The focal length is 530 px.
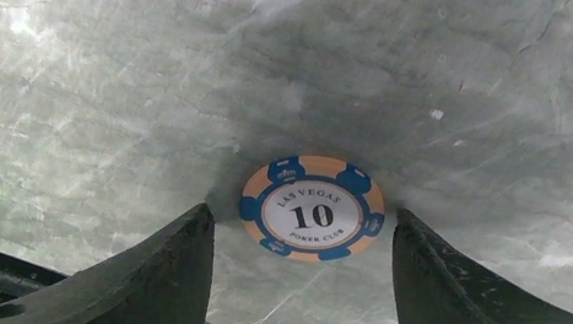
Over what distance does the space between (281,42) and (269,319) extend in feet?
0.36

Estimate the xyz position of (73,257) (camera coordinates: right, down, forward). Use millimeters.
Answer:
(-68, 30, 174)

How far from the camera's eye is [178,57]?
0.393ft

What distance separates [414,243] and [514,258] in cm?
6.2

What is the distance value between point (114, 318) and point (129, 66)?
0.06 m

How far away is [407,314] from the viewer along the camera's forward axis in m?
0.12

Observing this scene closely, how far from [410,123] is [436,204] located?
0.03 m

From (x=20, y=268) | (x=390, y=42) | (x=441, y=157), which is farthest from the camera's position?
(x=20, y=268)

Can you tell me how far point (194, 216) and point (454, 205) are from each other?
70mm

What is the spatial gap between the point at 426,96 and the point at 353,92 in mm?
17

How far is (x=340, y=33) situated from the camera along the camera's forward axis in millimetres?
112

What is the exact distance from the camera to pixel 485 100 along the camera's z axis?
0.12 meters

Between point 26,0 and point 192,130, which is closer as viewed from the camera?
point 26,0

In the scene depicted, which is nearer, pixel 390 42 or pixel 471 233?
pixel 390 42

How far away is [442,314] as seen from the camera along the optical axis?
0.08 meters

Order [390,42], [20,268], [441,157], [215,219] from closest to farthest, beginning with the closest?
[390,42] → [441,157] → [215,219] → [20,268]

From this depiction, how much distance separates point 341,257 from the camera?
15.8 centimetres

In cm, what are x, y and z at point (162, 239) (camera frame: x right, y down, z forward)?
(-2.6, 1.7, 11.5)

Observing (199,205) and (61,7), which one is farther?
(199,205)

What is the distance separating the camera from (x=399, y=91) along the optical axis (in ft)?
0.39

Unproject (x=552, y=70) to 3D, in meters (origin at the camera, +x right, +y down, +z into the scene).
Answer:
(0.059, -0.020, 0.113)

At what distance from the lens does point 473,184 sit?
0.452ft

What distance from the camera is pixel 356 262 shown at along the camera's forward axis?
0.16m
